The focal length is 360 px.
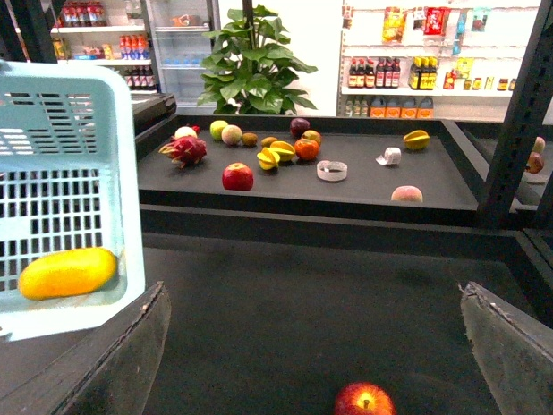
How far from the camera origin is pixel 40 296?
44.5 centimetres

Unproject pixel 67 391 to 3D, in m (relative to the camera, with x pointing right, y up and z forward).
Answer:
(-0.036, -0.032, 0.060)

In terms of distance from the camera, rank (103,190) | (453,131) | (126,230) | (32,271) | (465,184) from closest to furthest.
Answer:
(126,230) → (32,271) → (103,190) → (465,184) → (453,131)

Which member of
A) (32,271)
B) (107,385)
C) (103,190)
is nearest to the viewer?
(107,385)

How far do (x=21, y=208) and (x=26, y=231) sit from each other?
37mm

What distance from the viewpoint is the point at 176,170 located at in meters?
1.257

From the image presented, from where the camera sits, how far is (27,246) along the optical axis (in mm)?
505

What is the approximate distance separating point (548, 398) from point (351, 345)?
566 mm

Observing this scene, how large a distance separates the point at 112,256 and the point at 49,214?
4.76 inches

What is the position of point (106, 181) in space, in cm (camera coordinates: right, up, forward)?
(-25.2, 3.9, 52.9)

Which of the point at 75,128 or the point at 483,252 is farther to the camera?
the point at 483,252

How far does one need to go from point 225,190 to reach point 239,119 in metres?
0.766

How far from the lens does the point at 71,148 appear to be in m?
0.494

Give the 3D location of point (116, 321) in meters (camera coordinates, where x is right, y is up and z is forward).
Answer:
(-0.035, -0.025, 0.077)

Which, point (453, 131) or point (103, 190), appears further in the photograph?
point (453, 131)

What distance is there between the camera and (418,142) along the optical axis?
1332mm

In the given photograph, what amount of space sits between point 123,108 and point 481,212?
767 mm

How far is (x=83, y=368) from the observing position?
0.066 meters

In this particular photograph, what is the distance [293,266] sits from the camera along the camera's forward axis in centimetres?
77.6

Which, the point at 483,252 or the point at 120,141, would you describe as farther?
the point at 483,252

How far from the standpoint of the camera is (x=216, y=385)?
21.39 inches

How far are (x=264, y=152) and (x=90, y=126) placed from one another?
2.776 ft

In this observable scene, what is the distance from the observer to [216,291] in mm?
719
